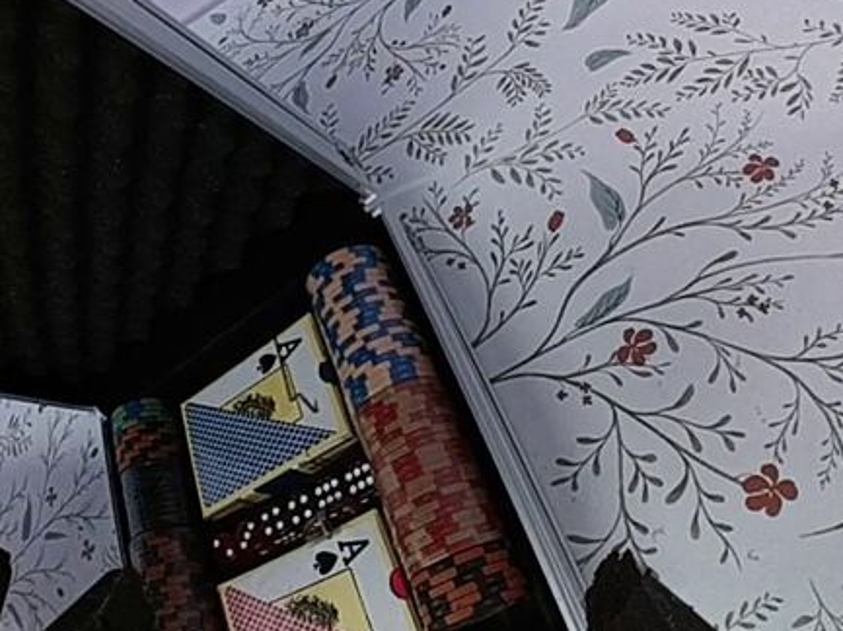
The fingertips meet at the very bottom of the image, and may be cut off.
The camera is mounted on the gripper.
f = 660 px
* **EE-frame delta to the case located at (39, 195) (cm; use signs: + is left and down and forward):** (12.0, -1.4, 15.4)
